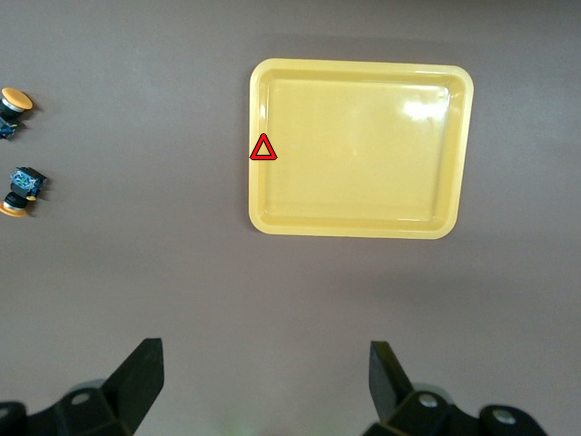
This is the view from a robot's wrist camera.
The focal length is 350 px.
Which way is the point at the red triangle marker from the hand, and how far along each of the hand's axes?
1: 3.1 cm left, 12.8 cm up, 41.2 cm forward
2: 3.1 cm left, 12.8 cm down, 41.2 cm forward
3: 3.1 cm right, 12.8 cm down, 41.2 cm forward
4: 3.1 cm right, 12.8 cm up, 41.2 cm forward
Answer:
1
